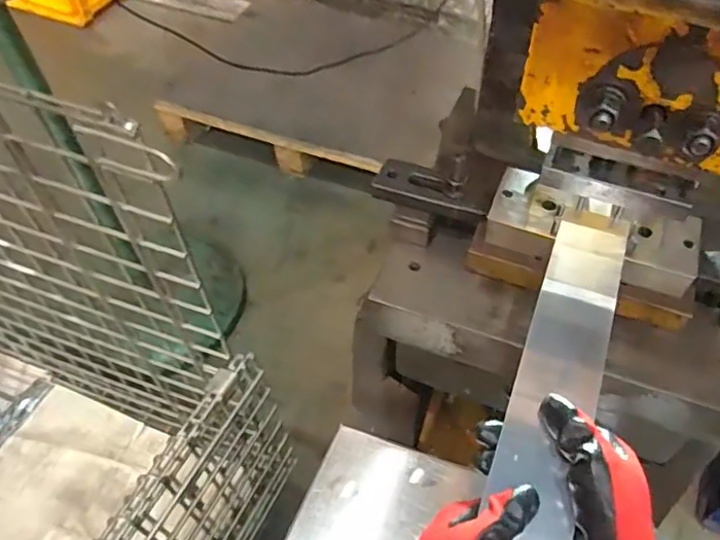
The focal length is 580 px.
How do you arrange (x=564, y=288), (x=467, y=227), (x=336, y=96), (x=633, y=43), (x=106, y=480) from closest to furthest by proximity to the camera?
(x=633, y=43) < (x=564, y=288) < (x=467, y=227) < (x=106, y=480) < (x=336, y=96)

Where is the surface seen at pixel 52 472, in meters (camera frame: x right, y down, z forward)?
(-0.502, 0.339, 1.013)

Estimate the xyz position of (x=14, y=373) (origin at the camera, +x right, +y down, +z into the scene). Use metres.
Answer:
(-0.644, 0.201, 1.179)

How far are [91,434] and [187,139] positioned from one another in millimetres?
866

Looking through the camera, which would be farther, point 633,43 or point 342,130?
point 342,130

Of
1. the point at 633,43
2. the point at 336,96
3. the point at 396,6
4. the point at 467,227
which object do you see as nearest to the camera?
the point at 633,43

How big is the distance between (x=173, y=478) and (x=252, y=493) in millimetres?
228

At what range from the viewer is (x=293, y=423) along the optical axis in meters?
1.164

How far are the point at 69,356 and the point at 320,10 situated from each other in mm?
1343

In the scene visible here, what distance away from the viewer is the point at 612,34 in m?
0.321

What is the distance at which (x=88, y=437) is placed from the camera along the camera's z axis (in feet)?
3.467

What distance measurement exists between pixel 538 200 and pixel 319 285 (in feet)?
3.303

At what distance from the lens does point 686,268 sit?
477 millimetres

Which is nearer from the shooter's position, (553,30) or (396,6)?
(553,30)

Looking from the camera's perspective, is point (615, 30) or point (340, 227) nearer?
point (615, 30)

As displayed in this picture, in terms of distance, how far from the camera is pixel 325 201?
1.594m

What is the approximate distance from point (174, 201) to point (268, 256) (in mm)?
257

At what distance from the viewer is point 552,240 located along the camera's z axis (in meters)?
0.504

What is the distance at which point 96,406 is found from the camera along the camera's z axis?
1088 millimetres

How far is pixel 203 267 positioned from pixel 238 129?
1.298 ft

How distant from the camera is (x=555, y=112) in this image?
0.370 metres

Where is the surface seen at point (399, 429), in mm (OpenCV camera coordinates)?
(57, 221, 787)

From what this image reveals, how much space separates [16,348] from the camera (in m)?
1.074
